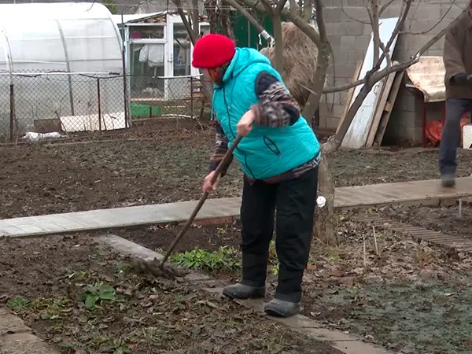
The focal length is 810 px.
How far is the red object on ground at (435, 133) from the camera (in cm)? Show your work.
Edges: (434, 119), (434, 144)
Physical span ≈ 37.7 cm
Apparent span = 144 - 119 = 25 px
Distance from the camera = focal length × physical span / apparent span = 810 × 37.7 / 25 = 1221.5 cm
